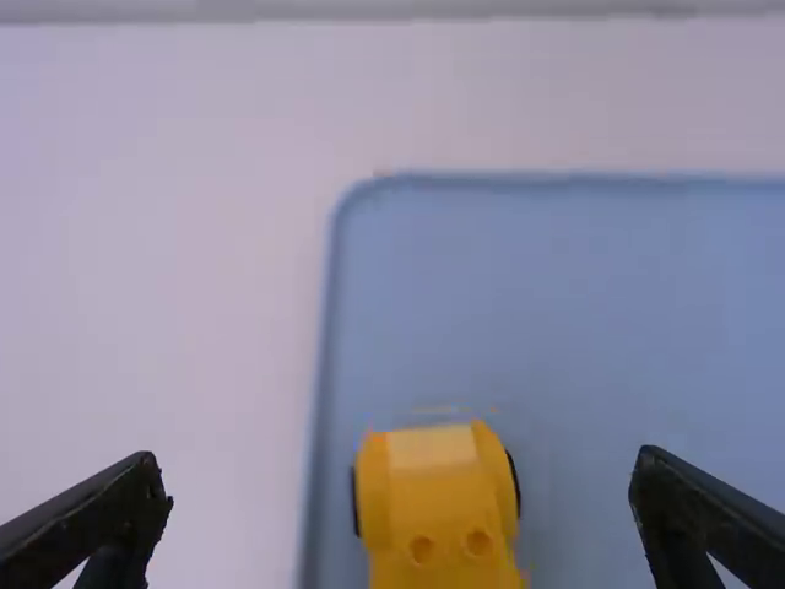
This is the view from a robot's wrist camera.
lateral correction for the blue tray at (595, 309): right
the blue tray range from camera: 24.8 centimeters
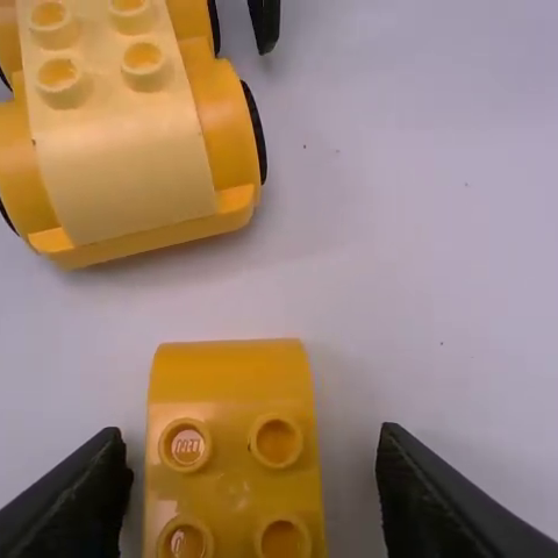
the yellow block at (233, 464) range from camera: 7.9 centimeters
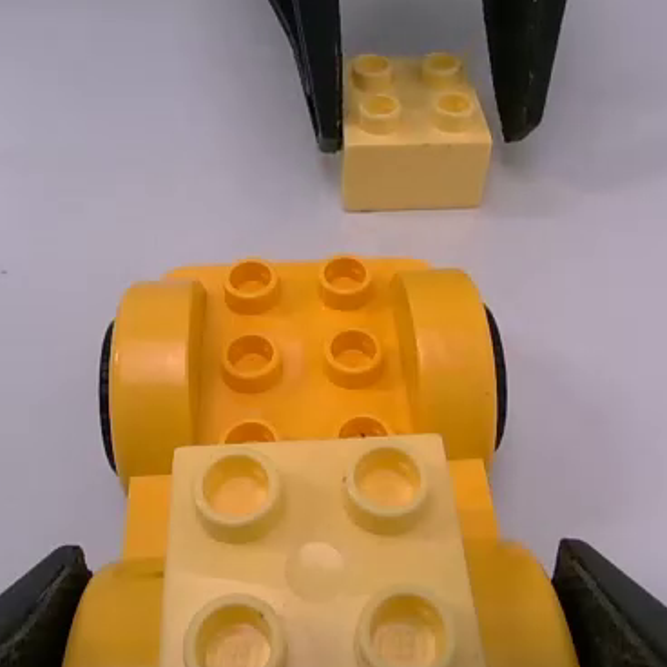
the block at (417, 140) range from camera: 15.4 centimeters
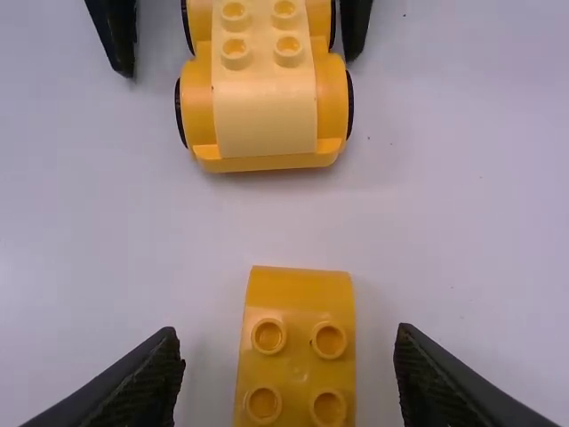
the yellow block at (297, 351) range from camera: 9.3 centimeters
